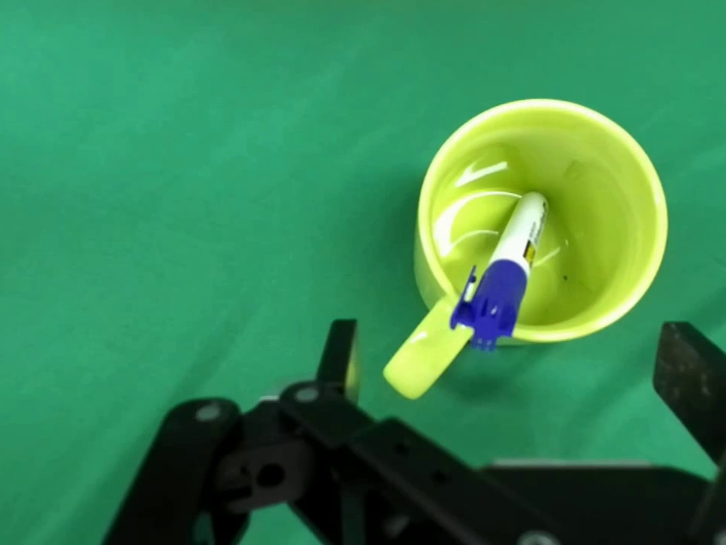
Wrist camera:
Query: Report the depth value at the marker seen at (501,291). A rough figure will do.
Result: approximately 17 centimetres
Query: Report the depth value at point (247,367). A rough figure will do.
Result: approximately 28 centimetres
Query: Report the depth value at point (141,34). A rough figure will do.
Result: approximately 31 centimetres
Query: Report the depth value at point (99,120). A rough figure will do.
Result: approximately 30 centimetres
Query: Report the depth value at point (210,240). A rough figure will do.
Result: approximately 29 centimetres
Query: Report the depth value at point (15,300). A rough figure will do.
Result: approximately 29 centimetres
